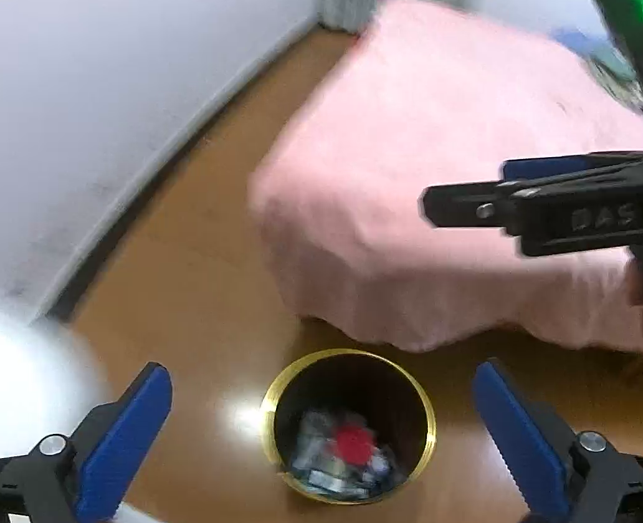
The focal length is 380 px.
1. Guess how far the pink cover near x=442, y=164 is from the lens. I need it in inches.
~25.8 inches
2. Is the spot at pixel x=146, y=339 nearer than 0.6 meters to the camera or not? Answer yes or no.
no
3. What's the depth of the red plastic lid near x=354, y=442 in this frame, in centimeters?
~68.0 centimeters
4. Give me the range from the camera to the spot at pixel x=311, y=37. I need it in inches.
~97.7 inches
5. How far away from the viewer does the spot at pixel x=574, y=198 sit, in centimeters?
~12.0 centimeters
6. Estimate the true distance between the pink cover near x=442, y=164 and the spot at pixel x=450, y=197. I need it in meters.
~0.538 meters
